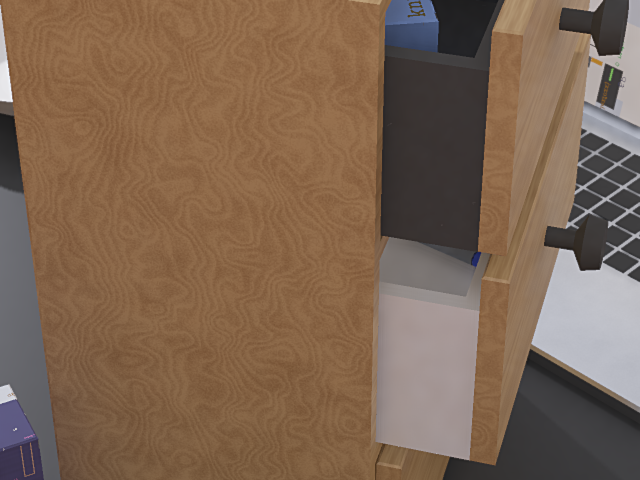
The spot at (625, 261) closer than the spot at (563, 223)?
no
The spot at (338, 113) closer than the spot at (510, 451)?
yes
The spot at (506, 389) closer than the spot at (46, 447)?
yes
